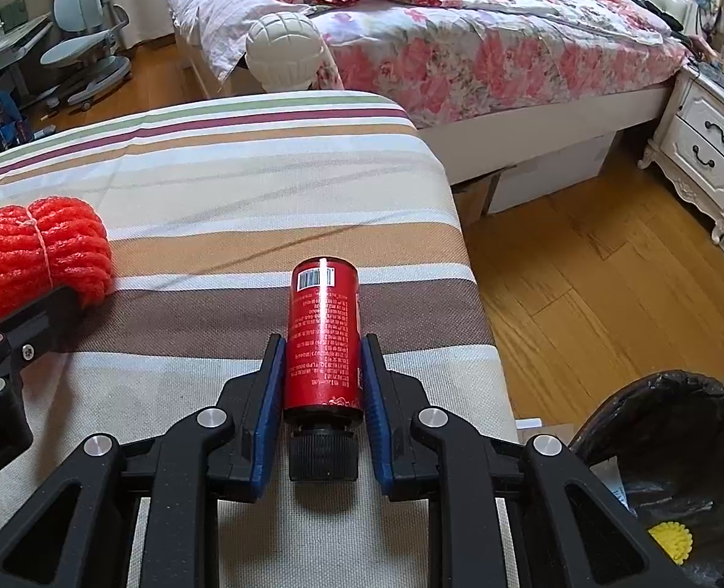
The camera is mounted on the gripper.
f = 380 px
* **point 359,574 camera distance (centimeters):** 8.8
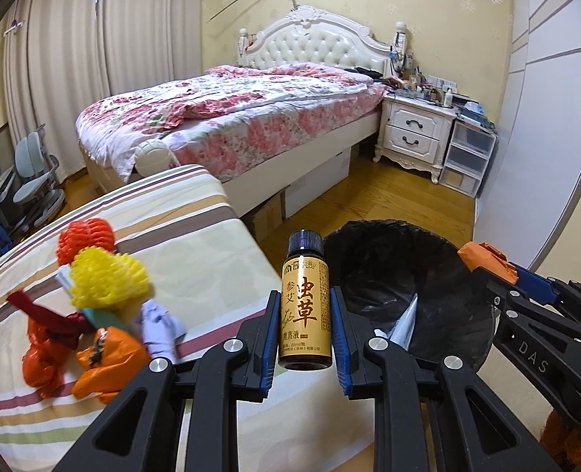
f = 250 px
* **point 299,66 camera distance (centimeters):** 159.3
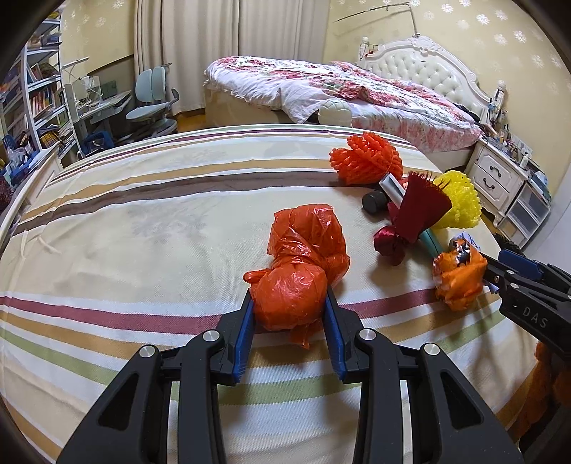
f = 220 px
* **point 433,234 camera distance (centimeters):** 15.0
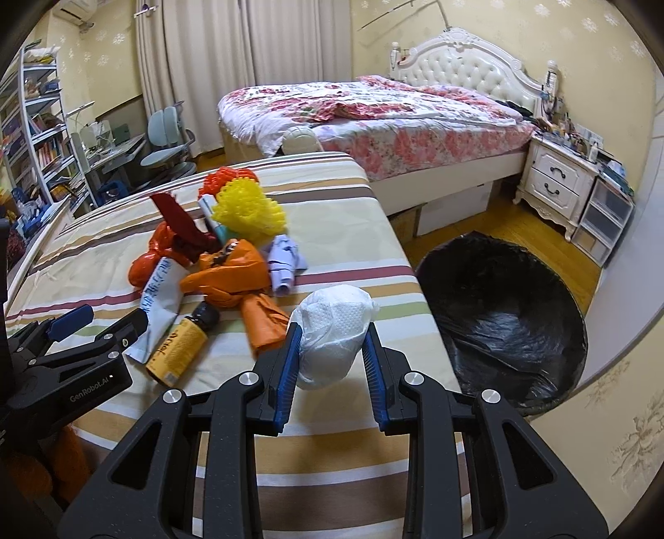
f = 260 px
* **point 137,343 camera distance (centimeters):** 15.3
